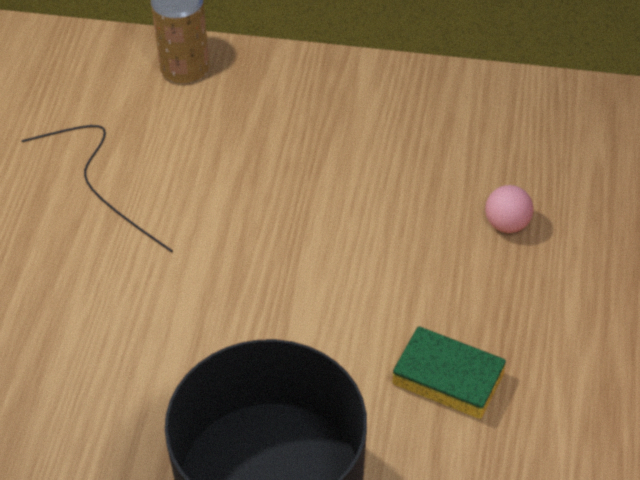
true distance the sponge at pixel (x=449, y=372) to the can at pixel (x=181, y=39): 0.57m
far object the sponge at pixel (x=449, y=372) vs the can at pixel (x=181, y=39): the can
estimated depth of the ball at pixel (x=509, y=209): 1.68m
